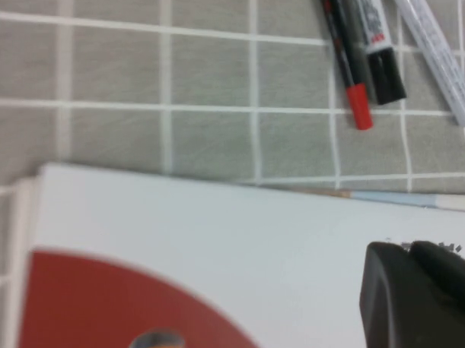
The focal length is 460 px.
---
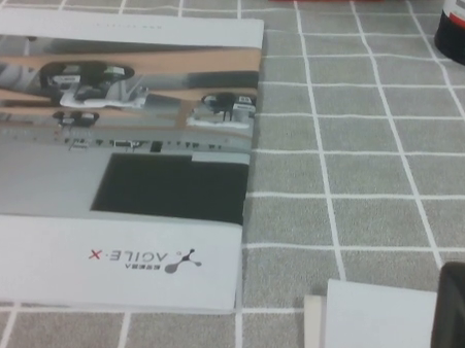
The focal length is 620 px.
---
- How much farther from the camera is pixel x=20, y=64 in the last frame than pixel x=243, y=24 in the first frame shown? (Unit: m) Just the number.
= 0.192
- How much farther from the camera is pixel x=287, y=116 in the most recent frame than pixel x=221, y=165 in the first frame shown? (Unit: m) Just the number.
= 0.155
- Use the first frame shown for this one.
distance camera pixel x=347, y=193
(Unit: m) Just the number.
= 0.261
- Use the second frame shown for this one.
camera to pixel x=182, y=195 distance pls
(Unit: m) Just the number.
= 0.330
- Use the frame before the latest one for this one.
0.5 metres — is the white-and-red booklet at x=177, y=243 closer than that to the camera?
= Yes
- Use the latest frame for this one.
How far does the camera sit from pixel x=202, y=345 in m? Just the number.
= 0.261
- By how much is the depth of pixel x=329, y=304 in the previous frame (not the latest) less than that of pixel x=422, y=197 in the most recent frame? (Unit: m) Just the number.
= 0.083
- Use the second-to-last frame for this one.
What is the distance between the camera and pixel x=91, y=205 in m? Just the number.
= 0.212
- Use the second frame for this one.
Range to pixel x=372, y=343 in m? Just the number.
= 0.257
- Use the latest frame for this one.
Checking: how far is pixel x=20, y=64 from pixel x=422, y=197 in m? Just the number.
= 0.285
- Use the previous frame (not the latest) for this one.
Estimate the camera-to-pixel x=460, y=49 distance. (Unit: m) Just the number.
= 0.292
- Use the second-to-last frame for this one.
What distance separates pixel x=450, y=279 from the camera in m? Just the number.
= 0.093
